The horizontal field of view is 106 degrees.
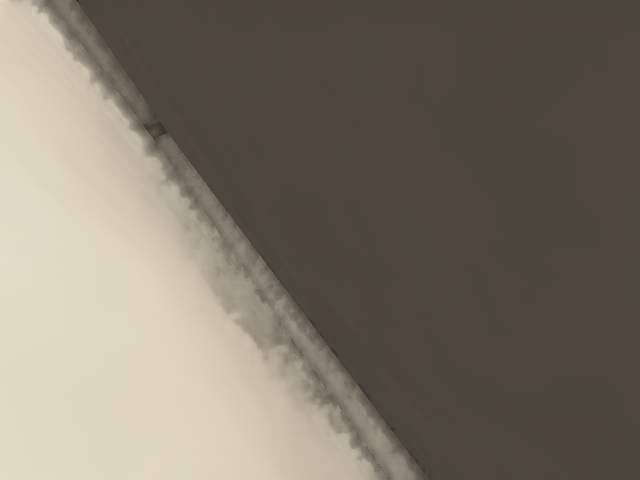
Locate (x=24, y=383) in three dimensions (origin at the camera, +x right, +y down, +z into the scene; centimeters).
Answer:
(-10.5, 5.1, 8.6)

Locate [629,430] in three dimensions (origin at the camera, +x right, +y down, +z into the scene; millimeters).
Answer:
(128, 79, 99)

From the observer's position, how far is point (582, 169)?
0.064 m

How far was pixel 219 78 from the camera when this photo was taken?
253mm

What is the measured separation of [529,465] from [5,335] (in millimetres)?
341

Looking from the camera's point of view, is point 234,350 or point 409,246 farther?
point 234,350

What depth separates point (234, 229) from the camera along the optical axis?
2.155 meters

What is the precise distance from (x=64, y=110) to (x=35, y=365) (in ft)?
1.421

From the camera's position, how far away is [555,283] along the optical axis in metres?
0.088

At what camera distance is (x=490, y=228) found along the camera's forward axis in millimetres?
97

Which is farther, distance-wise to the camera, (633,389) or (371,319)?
(371,319)

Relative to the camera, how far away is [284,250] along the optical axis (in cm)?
62.8

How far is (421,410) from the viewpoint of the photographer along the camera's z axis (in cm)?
41.3

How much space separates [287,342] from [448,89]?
1231mm

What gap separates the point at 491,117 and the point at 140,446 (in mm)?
193

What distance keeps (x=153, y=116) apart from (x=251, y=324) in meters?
3.147

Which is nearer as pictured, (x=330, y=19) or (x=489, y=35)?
(x=489, y=35)

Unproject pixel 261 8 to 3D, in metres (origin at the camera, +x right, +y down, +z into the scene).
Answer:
(-0.032, -0.126, 0.131)

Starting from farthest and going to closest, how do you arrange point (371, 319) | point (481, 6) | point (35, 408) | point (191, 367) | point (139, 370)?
1. point (371, 319)
2. point (191, 367)
3. point (139, 370)
4. point (35, 408)
5. point (481, 6)

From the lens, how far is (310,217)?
11.05 inches

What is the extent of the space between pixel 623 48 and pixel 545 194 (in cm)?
3.7

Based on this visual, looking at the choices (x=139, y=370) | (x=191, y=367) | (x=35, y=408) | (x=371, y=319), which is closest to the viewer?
(x=35, y=408)

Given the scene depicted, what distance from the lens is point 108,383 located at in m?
0.117
